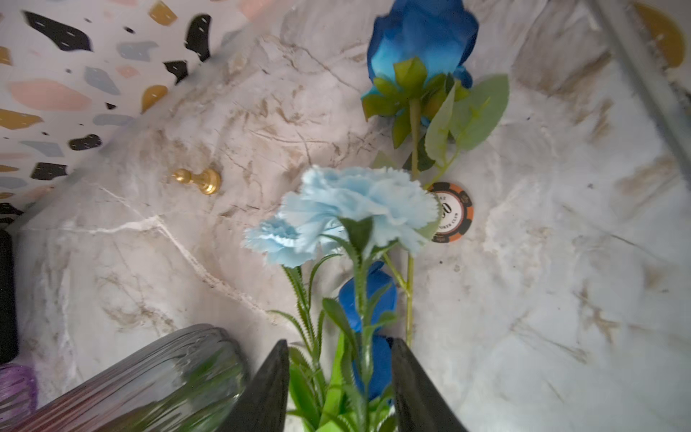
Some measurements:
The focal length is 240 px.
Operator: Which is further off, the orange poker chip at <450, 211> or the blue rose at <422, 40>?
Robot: orange poker chip
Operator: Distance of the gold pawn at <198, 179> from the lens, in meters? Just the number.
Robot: 0.235
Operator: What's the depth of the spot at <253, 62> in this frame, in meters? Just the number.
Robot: 0.241
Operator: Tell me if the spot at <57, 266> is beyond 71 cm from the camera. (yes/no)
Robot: No
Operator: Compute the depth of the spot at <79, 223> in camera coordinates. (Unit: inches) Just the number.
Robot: 13.7
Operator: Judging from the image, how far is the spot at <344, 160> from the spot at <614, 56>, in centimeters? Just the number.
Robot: 17.3
